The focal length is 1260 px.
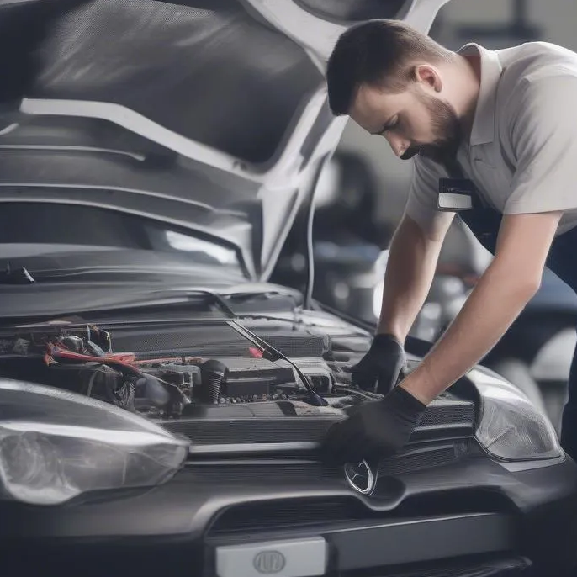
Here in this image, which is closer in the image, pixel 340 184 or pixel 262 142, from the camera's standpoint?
pixel 262 142

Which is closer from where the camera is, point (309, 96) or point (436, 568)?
point (436, 568)

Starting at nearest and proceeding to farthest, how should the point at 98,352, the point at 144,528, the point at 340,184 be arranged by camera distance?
the point at 144,528 < the point at 98,352 < the point at 340,184

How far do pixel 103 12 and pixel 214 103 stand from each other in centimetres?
46

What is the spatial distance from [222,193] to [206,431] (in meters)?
1.15

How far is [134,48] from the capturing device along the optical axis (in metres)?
2.82

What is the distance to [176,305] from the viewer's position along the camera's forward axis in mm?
2930

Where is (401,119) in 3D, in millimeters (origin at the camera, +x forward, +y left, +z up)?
(2404, -216, 324)

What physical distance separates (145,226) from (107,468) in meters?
1.23

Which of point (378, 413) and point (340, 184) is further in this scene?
point (340, 184)

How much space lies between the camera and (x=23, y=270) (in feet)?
9.28

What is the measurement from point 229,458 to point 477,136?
819 millimetres

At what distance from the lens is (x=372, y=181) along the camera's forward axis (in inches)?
286

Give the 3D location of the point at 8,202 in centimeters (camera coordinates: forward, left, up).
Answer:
(293, 65, 20)

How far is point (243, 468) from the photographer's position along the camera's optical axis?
217 centimetres

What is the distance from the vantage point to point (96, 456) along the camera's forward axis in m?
2.05

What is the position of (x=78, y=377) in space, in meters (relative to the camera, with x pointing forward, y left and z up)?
(2.33, 0.39, -0.16)

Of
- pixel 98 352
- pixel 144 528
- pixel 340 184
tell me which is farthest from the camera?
pixel 340 184

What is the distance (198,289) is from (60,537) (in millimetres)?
1060

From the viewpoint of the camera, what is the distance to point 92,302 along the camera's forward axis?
9.13ft

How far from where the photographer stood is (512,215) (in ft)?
7.42

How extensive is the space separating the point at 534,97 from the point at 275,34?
2.57 ft

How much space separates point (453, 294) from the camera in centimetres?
472
